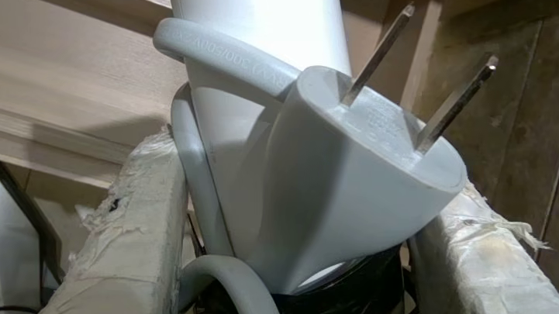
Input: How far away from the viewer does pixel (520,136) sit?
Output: 57.6 centimeters
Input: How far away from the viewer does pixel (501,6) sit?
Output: 67.4 centimeters
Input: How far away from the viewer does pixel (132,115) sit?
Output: 63.7 centimeters
